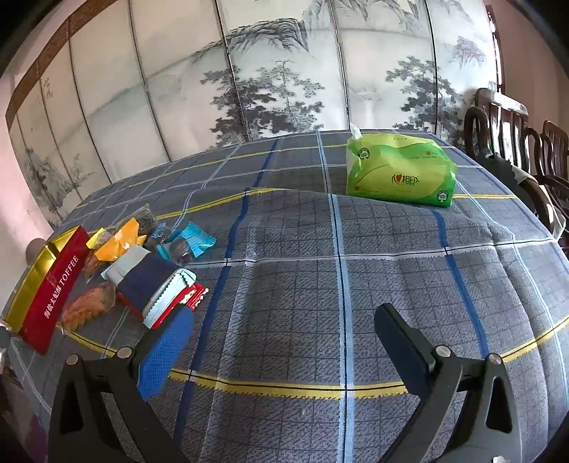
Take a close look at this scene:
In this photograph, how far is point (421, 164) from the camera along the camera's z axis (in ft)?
0.733

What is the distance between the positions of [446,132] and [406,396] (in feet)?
4.563

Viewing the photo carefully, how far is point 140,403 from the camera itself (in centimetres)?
4.0

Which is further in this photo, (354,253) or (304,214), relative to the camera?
(304,214)

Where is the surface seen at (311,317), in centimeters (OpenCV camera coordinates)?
(2.2, 5.9, 16.7)

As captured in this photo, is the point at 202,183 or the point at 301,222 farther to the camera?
the point at 202,183

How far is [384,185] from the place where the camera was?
250 mm

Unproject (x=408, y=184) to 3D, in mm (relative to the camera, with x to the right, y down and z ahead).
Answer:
(152, -70, 236)

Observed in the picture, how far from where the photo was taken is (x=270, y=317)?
17.5 cm

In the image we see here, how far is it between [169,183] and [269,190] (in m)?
0.331

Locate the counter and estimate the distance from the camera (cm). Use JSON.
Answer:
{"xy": [356, 278], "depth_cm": 18.4}

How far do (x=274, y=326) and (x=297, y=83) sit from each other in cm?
103.0

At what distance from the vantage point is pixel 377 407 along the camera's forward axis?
0.347 feet

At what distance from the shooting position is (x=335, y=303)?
0.171 meters

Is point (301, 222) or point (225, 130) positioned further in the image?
point (225, 130)

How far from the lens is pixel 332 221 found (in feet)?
0.789

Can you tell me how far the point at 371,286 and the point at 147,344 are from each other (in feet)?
0.542

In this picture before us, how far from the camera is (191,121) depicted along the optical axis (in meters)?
0.949
